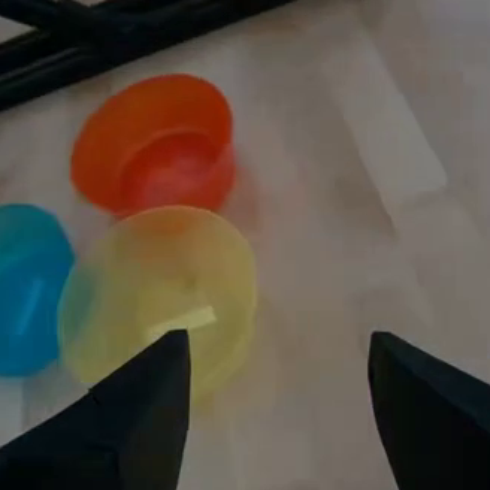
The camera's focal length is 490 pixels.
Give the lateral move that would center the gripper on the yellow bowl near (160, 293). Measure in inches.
left: 2.2 inches
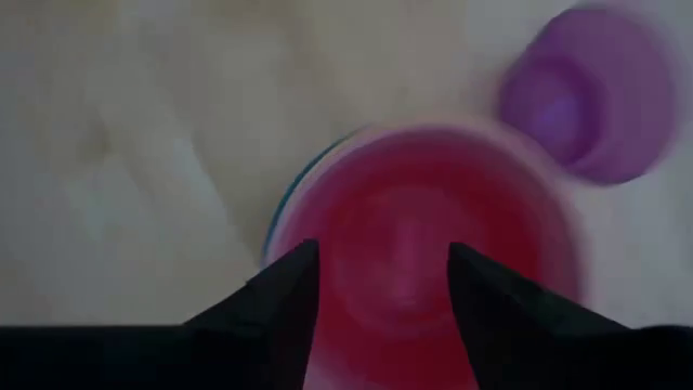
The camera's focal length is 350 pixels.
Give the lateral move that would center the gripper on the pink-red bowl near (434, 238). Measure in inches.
right: 1.6 inches
